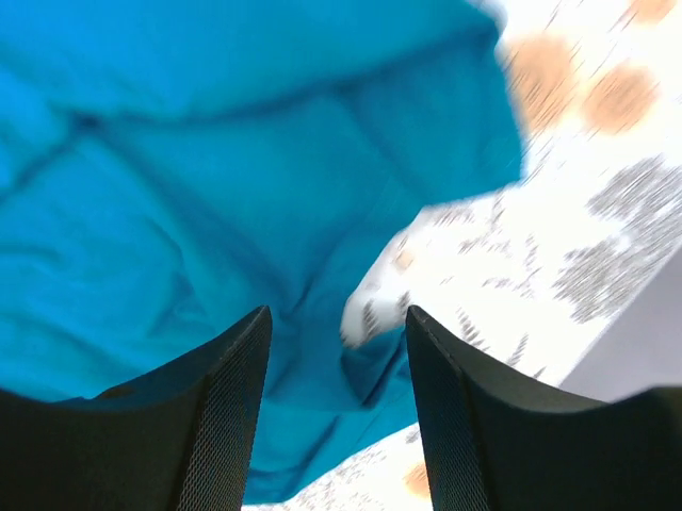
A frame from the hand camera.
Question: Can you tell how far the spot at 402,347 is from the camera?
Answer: 19.9 cm.

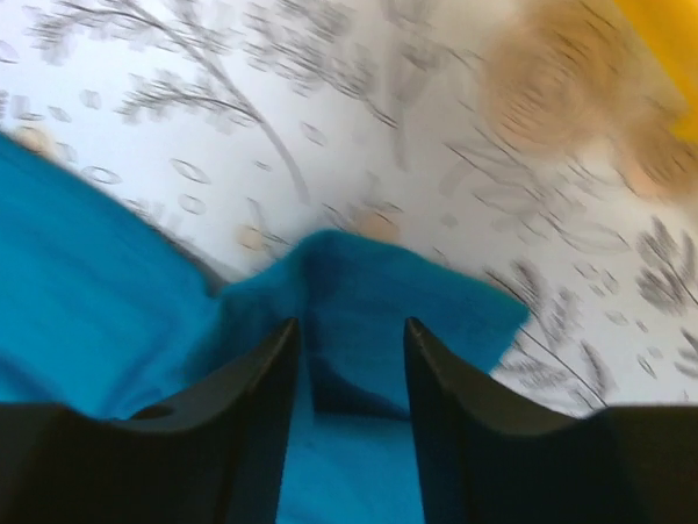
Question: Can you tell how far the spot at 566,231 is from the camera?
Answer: 14.1 cm.

